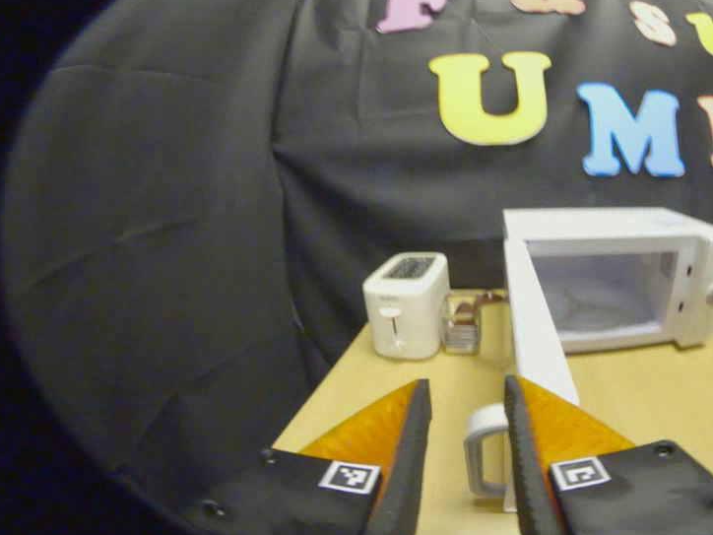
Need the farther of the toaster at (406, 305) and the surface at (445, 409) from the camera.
toaster at (406, 305)
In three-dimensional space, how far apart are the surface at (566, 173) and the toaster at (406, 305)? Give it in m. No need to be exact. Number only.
0.61
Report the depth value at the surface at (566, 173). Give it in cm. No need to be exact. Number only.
67
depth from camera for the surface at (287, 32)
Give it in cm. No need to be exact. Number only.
76
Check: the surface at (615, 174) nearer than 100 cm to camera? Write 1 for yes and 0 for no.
1
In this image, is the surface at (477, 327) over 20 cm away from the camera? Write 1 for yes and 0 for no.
1
